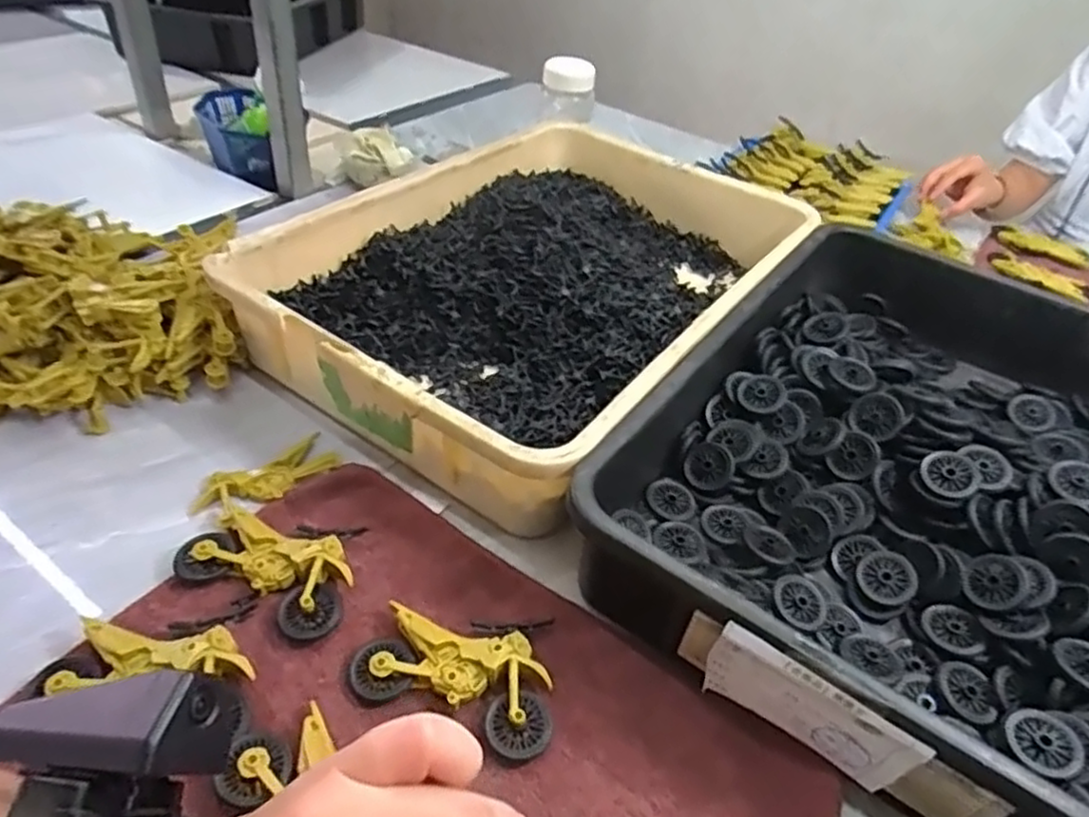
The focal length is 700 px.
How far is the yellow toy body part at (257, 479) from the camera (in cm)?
51.1
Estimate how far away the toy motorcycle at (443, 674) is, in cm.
41.1
